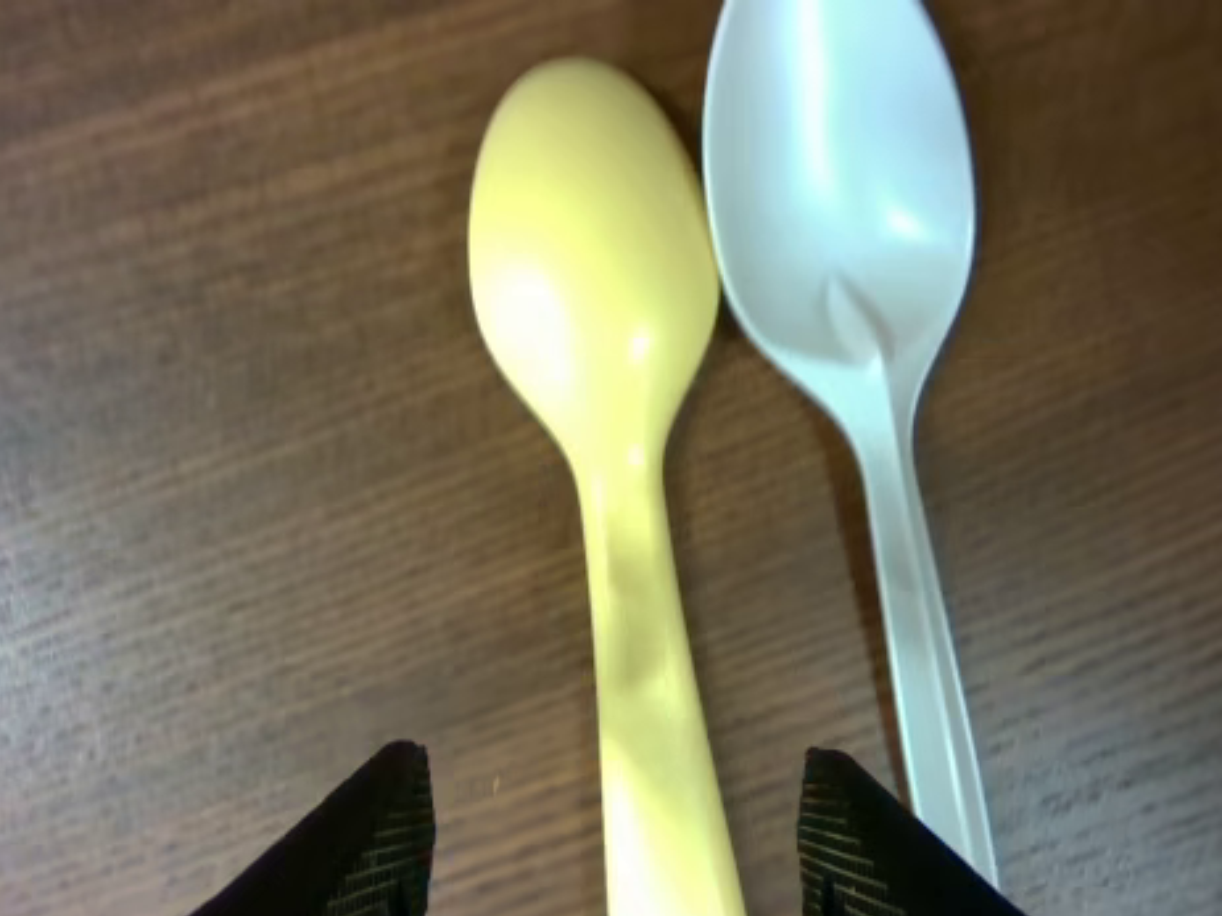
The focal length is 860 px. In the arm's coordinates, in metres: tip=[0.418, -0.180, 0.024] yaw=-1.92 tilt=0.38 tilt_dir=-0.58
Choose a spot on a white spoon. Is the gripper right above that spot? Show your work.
White spoon: pixel (837, 135)
Going straight down, the gripper lands at: (595, 695)
Gap right in the image ≈ 0.032 m
Gap up in the image ≈ 0.080 m
Image right, in the arm's axes = (cos(yaw), sin(yaw)) = (cos(-1.92), sin(-1.92)) = (-0.342, -0.940)
Image up, in the arm's axes = (-sin(yaw), cos(yaw)) = (0.940, -0.342)
Move = gap right × image right + gap up × image up = 0.032 × (-0.342, -0.940) + 0.080 × (0.940, -0.342) = (0.064, -0.057) m
New position = tip + move = (0.418, -0.180) + (0.064, -0.057) = (0.482, -0.237) m
Distance to move = √(0.064² + (-0.057)²) = 0.086 m
Lined up (within 0.02 m)? 0.086 ≥ 0.02, so no
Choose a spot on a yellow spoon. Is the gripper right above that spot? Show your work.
Yellow spoon: pixel (589, 238)
Going straight down, the gripper lands at: (595, 695)
Gap right in the image ≈ -0.002 m
Gap up in the image ≈ 0.065 m
Image right, in the arm's axes = (cos(yaw), sin(yaw)) = (cos(-1.92), sin(-1.92)) = (-0.342, -0.940)
Image up, in the arm's axes = (-sin(yaw), cos(yaw)) = (0.940, -0.342)
Move = gap right × image right + gap up × image up = -0.002 × (-0.342, -0.940) + 0.065 × (0.940, -0.342) = (0.062, -0.020) m
New position = tip + move = (0.418, -0.180) + (0.062, -0.020) = (0.480, -0.200) m
Distance to move = √(0.062² + (-0.020)²) = 0.065 m
Lined up (within 0.02 m)? 0.065 ≥ 0.02, so no
